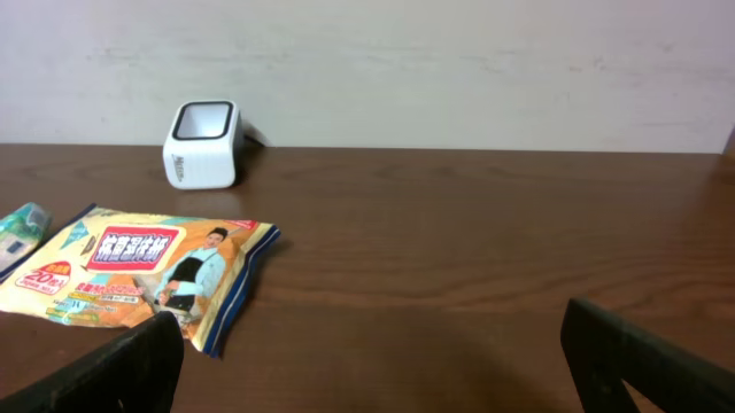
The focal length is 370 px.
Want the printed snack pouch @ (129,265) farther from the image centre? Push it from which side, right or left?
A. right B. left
A
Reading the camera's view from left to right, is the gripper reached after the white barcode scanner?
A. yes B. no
A
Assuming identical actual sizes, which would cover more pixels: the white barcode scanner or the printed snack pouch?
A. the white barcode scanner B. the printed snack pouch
B
